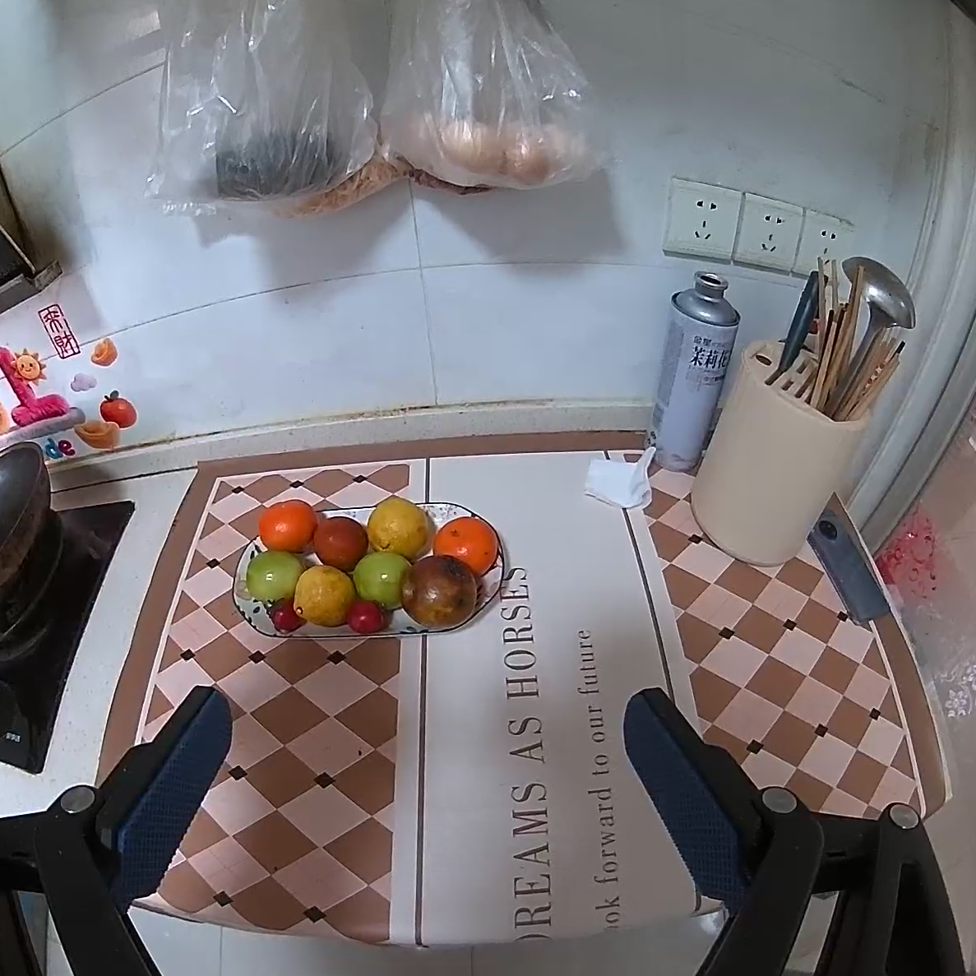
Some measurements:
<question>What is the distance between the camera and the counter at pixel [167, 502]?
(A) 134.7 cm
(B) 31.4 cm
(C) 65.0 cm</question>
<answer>(C) 65.0 cm</answer>
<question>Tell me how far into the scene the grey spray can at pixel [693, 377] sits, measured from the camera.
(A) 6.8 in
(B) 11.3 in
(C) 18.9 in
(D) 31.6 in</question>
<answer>(C) 18.9 in</answer>
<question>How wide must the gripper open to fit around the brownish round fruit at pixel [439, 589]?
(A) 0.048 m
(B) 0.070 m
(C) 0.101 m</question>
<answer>(B) 0.070 m</answer>
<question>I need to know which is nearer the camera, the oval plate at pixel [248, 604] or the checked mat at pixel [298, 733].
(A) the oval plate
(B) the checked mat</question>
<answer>(B) the checked mat</answer>
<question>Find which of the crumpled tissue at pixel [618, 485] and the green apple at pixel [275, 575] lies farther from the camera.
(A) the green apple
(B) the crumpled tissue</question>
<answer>(B) the crumpled tissue</answer>
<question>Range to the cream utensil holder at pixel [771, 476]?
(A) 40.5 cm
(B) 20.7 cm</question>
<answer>(A) 40.5 cm</answer>
